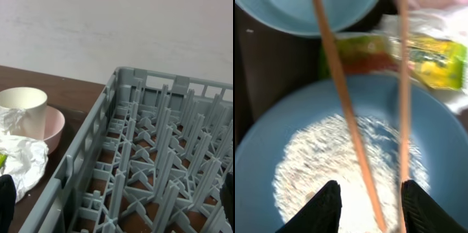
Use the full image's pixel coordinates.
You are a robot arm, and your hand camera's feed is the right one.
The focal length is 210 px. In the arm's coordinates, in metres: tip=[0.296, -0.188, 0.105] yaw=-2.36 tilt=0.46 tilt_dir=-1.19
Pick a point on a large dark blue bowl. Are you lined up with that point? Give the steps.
Large dark blue bowl: at (245, 188)
Going straight down, the gripper lands at: (346, 147)
Offset right in the image: about -0.080 m
Offset up in the image: about -0.024 m
Image right, in the arm's axes = (cos(yaw), sin(yaw)) = (cos(-2.36), sin(-2.36)) = (-0.710, -0.704)
Image up, in the arm's axes = (-sin(yaw), cos(yaw)) = (0.704, -0.710)
Move = offset right * image right + offset up * image up = -0.080 * (-0.710, -0.704) + (-0.024) * (0.704, -0.710) = (0.040, 0.073) m
Target = tip + move = (0.296, -0.188) + (0.040, 0.073) = (0.336, -0.115) m
Distance to move = sqrt(0.040^2 + 0.073^2) = 0.083 m
Lined up (within 0.02 m)? 0.083 >= 0.02, so no
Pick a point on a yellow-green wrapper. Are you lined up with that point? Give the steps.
Yellow-green wrapper: at (432, 58)
Going straight down, the gripper lands at: (346, 147)
Offset right in the image: about 0.077 m
Offset up in the image: about 0.086 m
Image right, in the arm's axes = (cos(yaw), sin(yaw)) = (cos(-2.36), sin(-2.36)) = (-0.710, -0.704)
Image up, in the arm's axes = (-sin(yaw), cos(yaw)) = (0.704, -0.710)
Move = offset right * image right + offset up * image up = 0.077 * (-0.710, -0.704) + 0.086 * (0.704, -0.710) = (0.006, -0.115) m
Target = tip + move = (0.296, -0.188) + (0.006, -0.115) = (0.302, -0.303) m
Distance to move = sqrt(0.006^2 + (-0.115)^2) = 0.115 m
Lined up (within 0.02 m)? 0.115 >= 0.02, so no
